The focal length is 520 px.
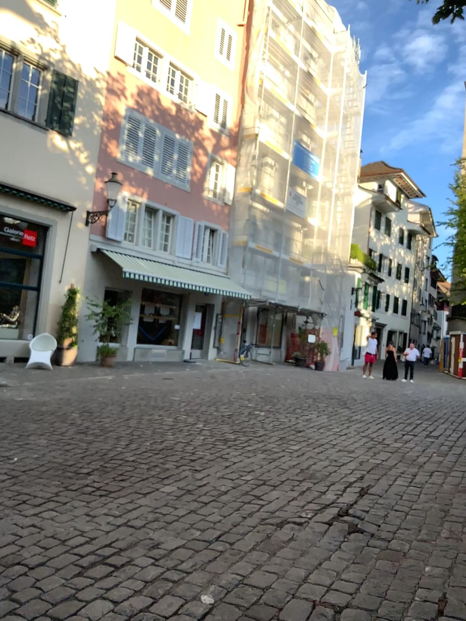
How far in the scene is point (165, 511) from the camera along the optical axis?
349 cm

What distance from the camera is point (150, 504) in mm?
3629

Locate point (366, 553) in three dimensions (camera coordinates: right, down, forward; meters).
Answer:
(0.76, 1.40, 2.93)

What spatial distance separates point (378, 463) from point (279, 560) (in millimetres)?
2333

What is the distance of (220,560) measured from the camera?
2793 millimetres

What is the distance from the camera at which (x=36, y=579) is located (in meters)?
2.54

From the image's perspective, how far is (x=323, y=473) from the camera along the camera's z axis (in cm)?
451

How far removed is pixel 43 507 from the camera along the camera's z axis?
3.50 meters

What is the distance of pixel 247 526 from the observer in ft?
10.7

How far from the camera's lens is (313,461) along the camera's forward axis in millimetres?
4891

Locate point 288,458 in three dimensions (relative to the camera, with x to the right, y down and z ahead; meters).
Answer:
(0.54, 1.48, 4.97)

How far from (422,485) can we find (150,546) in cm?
238

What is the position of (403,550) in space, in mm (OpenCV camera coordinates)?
(979, 1415, 2979)

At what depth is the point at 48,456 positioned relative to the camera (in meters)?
4.81
